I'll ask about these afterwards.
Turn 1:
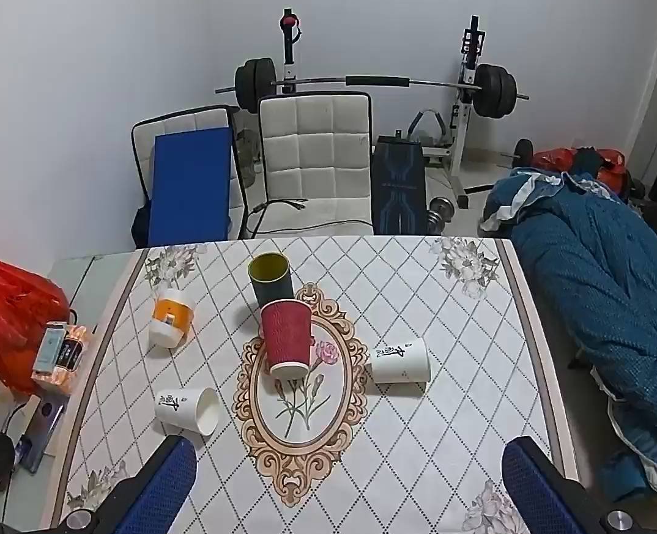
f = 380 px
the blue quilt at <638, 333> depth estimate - 95.9 centimetres.
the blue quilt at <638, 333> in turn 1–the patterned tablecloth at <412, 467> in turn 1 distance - 106.2 centimetres.
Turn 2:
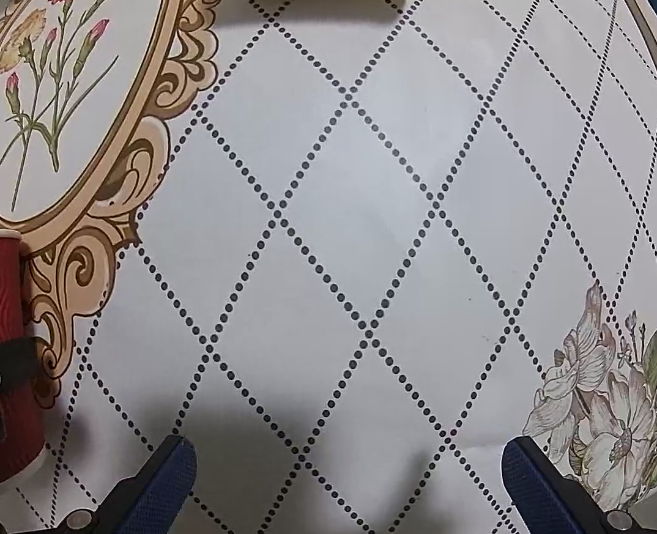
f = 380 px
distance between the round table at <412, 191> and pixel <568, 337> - 10.8 centimetres.
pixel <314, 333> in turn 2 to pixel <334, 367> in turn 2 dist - 1.7 centimetres.
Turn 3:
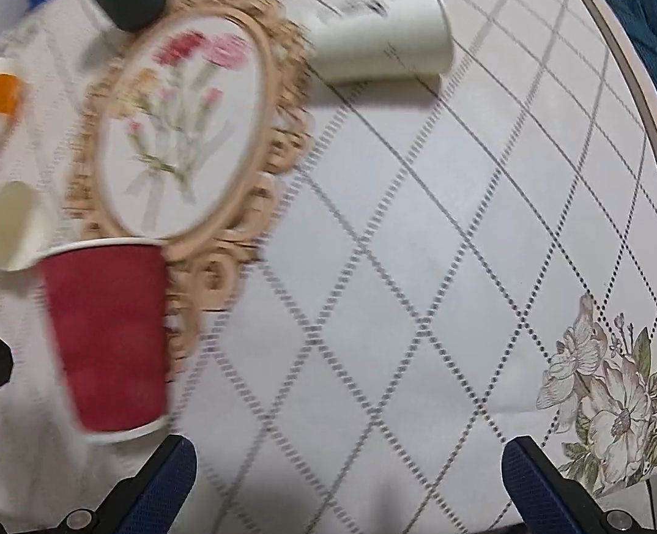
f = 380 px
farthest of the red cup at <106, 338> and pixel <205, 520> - Pixel <205, 520>.
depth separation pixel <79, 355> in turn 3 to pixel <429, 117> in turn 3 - 8.0 centimetres.
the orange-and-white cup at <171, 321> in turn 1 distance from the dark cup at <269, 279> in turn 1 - 19.3 centimetres.
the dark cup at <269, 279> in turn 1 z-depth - 67.1 centimetres.
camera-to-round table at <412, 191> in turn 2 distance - 16.2 centimetres.
